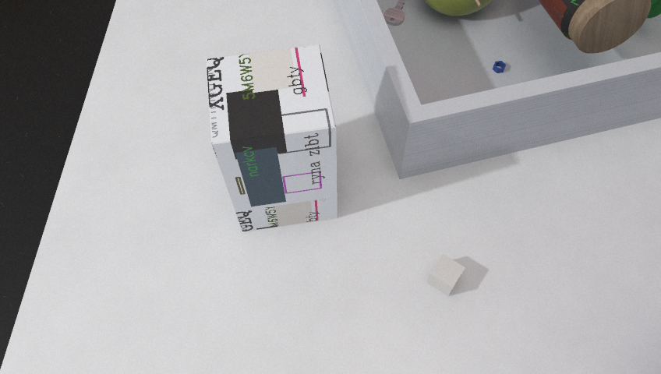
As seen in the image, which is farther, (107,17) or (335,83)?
(107,17)

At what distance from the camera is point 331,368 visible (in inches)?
14.83

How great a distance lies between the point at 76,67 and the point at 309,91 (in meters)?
1.24

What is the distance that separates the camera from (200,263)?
41.5 cm

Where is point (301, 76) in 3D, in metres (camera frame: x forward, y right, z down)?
(0.347, -0.018, -0.068)

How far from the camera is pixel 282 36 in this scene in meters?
0.53

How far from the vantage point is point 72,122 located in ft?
4.29

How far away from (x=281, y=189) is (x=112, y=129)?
0.606ft

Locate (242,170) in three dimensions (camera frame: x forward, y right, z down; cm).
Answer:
(35.2, -5.5, -1.0)

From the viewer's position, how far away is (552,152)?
45.8cm

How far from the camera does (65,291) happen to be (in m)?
0.41

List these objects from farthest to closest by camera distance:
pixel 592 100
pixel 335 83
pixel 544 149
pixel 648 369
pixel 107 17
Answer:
pixel 107 17
pixel 335 83
pixel 544 149
pixel 592 100
pixel 648 369

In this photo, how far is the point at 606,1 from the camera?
0.40 m

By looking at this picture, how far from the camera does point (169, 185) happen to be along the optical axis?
0.45 metres

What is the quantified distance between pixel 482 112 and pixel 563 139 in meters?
0.11

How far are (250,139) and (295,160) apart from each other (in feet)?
0.13

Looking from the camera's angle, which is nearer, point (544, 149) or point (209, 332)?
point (209, 332)
